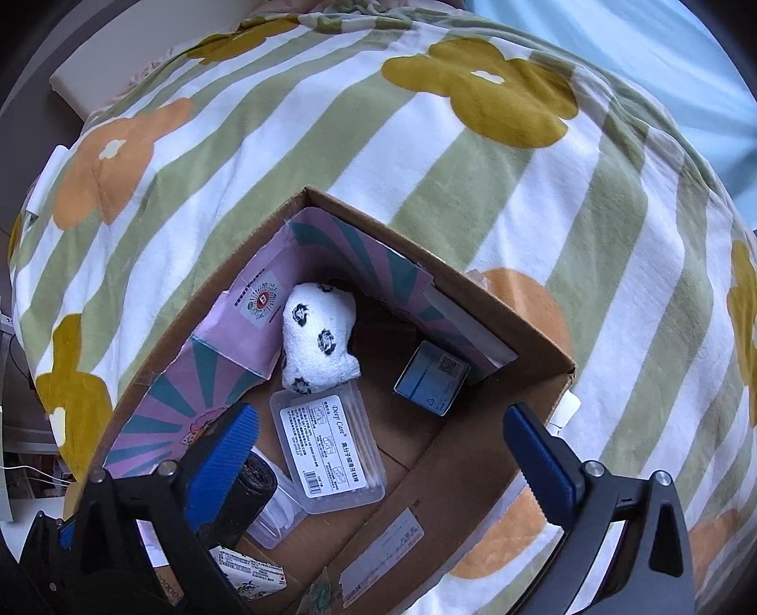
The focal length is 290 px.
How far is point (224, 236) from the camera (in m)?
0.23
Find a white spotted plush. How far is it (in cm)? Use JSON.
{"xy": [320, 341], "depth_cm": 15.4}
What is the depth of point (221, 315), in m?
0.14
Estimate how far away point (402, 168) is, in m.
0.23
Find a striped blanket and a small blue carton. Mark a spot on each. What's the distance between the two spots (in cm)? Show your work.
Striped blanket: pixel (426, 156), depth ≈ 22.9 cm
Small blue carton: pixel (433, 379), depth ≈ 17.0 cm
Difference in the image plane ≈ 18.4 cm
Depth difference = 22.9 − 17.0 = 5.9 cm
Straight-line distance = √(difference in the image plane² + depth difference²) = √(18.4² + 5.9²) = 19.3 cm
